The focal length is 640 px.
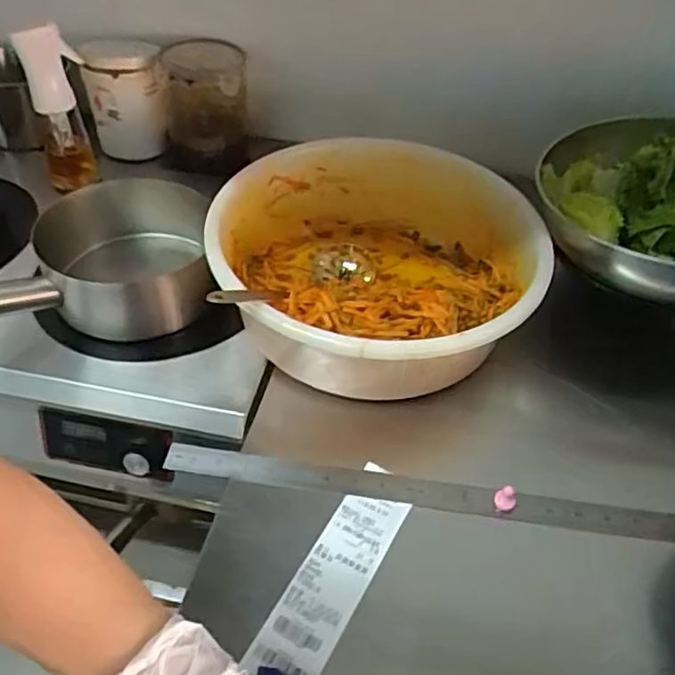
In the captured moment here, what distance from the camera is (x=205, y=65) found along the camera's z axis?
883 mm

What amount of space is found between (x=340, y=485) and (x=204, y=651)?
0.848 feet

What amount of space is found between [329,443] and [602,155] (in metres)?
0.515

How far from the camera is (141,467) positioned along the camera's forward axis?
2.281ft

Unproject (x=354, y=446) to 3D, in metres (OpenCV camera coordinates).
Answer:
(0.018, 0.112, 0.656)

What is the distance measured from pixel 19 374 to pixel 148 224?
26.4cm

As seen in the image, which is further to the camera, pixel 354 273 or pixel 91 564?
pixel 354 273

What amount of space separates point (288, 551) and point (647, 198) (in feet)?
1.707

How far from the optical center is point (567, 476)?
637mm

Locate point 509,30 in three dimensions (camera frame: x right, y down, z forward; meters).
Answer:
(0.231, -0.412, 0.854)

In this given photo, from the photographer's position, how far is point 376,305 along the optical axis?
0.618 meters

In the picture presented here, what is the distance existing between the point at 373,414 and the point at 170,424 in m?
0.208

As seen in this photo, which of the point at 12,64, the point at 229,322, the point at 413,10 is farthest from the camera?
the point at 12,64

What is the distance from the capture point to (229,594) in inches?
20.35

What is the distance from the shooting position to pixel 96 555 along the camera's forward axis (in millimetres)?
337

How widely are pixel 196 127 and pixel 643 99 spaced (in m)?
0.704

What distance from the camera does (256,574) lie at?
20.74 inches

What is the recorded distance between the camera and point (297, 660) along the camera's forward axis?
0.479 metres

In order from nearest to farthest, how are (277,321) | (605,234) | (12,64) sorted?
(277,321)
(605,234)
(12,64)

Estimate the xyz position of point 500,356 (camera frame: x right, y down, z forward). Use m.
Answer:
(0.223, 0.026, 0.868)

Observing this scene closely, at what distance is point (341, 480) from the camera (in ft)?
1.940

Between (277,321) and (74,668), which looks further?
(277,321)

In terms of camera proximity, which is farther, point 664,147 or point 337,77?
point 337,77
